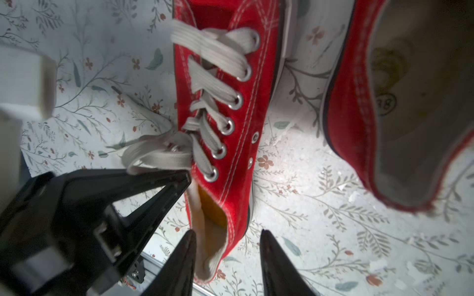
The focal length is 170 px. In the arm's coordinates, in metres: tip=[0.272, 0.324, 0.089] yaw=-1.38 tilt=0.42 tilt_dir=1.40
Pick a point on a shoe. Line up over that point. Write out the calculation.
Shoe: pixel (397, 116)
Spot straight below the gripper: (248, 202)
Error right in the image ≈ 0.087 m
Error up in the image ≈ 0.061 m
Image right, in the arm's axes = (cos(yaw), sin(yaw)) = (cos(-1.38), sin(-1.38)) = (0.190, -0.982)
Image up, in the arm's axes = (-sin(yaw), cos(yaw)) = (0.982, 0.190)
Move = error right · image right + error up · image up = 0.087 · (0.190, -0.982) + 0.061 · (0.982, 0.190) = (0.076, -0.074) m
New position = tip + move = (0.272, 0.324) + (0.076, -0.074) = (0.348, 0.250) m
Distance to move = √(0.076² + (-0.074)²) = 0.106 m
Already lined up (within 0.02 m)? 0.106 ≥ 0.02, so no
